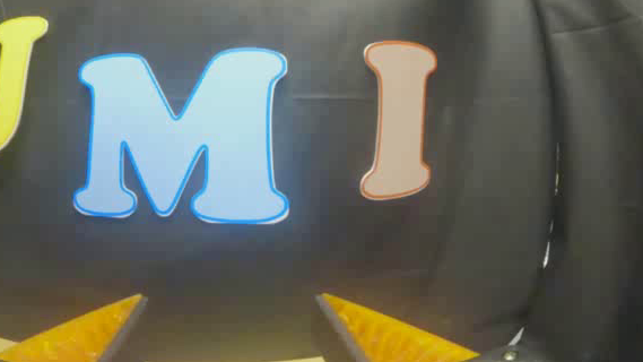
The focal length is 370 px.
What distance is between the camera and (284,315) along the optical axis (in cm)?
63.4

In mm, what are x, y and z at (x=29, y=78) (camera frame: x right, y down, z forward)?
(-487, -185, 439)

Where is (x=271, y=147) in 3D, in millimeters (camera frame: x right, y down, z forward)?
(-79, -60, 570)

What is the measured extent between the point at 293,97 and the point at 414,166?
268 mm

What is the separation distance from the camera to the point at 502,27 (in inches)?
27.34

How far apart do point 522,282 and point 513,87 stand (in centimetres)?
51.0

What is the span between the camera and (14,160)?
44.0 cm

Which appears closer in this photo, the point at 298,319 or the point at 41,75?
the point at 41,75

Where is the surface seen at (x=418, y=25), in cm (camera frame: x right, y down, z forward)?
(21.3, -34.3, 65.5)

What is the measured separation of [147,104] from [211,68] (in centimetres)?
12.4

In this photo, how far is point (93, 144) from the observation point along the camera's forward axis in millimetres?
482

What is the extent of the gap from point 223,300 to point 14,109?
0.524 m

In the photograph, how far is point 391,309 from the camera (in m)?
0.710

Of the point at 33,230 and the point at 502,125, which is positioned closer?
the point at 33,230

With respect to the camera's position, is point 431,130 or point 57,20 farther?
point 431,130

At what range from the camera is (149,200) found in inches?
20.29

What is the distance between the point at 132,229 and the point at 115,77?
0.283m

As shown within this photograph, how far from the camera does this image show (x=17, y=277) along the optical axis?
452 mm

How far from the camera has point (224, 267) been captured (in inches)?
22.60

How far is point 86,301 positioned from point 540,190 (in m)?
0.954

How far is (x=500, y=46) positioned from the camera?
69.4cm
